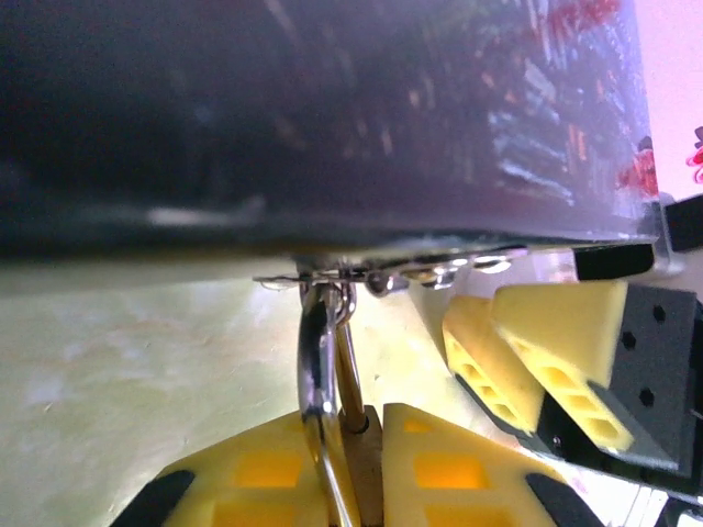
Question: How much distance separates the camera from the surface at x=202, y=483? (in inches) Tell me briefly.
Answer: Maybe 2.4 inches.

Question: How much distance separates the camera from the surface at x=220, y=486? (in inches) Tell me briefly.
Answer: Maybe 2.4 inches.

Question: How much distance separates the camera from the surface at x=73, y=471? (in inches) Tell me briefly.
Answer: Maybe 3.3 inches.

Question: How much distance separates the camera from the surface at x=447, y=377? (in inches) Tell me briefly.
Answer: Maybe 7.6 inches.

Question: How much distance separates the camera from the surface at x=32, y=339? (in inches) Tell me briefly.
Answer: Maybe 3.2 inches.

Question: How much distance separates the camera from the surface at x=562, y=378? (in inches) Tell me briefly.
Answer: Maybe 5.5 inches.

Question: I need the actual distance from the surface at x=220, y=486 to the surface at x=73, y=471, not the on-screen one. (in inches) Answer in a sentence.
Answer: My estimate is 1.7 inches.

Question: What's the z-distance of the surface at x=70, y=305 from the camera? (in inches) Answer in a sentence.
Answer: I'd estimate 3.4 inches.

